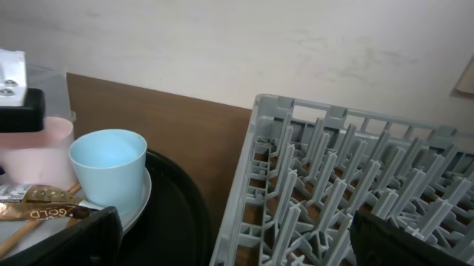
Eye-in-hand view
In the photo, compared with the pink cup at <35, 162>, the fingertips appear lower.
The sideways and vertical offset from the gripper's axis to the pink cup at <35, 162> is 8.2 inches left and 2.4 inches down.
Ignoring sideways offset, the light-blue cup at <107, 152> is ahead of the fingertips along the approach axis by 7.2 inches.
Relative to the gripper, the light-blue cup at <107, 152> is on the left.
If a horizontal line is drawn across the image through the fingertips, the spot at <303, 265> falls below it.
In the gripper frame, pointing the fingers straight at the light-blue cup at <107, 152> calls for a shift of 6.2 inches left and 2.9 inches down.
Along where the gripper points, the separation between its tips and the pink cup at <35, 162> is 5.5 inches.
